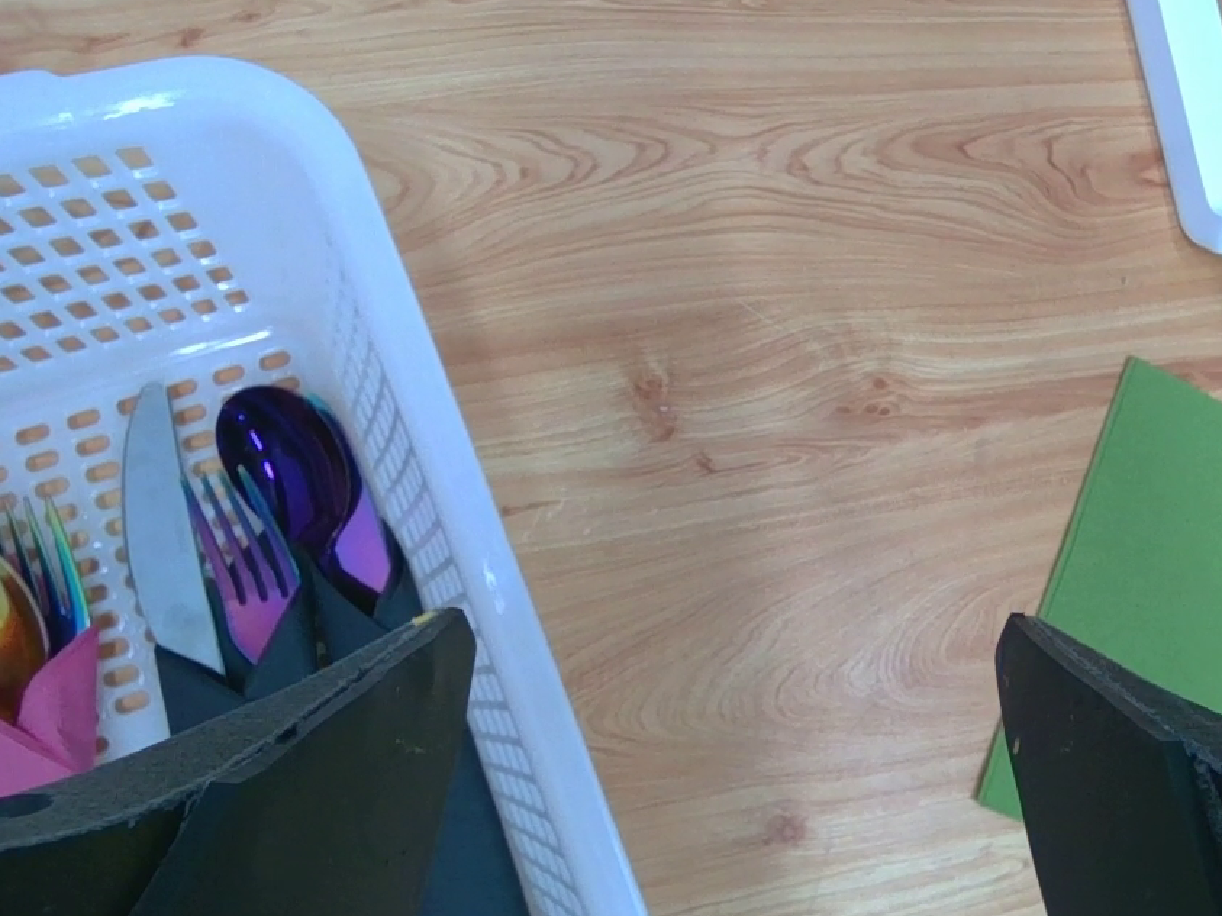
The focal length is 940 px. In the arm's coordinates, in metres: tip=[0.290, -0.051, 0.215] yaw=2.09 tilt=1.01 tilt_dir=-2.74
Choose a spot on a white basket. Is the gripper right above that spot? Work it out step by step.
White basket: at (103, 231)
Spot straight below the gripper: (632, 636)
Offset right in the picture: about -0.160 m
Offset up in the picture: about 0.113 m
Picture right, in the arm's axes = (cos(yaw), sin(yaw)) = (cos(2.09), sin(2.09)) = (-0.496, 0.868)
Picture up, in the arm's axes = (-sin(yaw), cos(yaw)) = (-0.868, -0.496)
Move = offset right * picture right + offset up * picture up = -0.160 * (-0.496, 0.868) + 0.113 * (-0.868, -0.496) = (-0.019, -0.195) m
New position = tip + move = (0.290, -0.051) + (-0.019, -0.195) = (0.271, -0.246) m
Length of the move = sqrt((-0.019)^2 + (-0.195)^2) = 0.196 m
Lined up (within 0.02 m)? 0.196 >= 0.02, so no
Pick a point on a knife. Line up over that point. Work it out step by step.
Knife: at (161, 539)
Spot straight below the gripper: (632, 636)
Offset right in the picture: about -0.158 m
Offset up in the picture: about 0.029 m
Picture right, in the arm's axes = (cos(yaw), sin(yaw)) = (cos(2.09), sin(2.09)) = (-0.496, 0.868)
Picture up, in the arm's axes = (-sin(yaw), cos(yaw)) = (-0.868, -0.496)
Move = offset right * picture right + offset up * picture up = -0.158 * (-0.496, 0.868) + 0.029 * (-0.868, -0.496) = (0.053, -0.152) m
New position = tip + move = (0.290, -0.051) + (0.053, -0.152) = (0.343, -0.203) m
Length of the move = sqrt(0.053^2 + (-0.152)^2) = 0.161 m
Already lined up (within 0.02 m)? 0.161 >= 0.02, so no
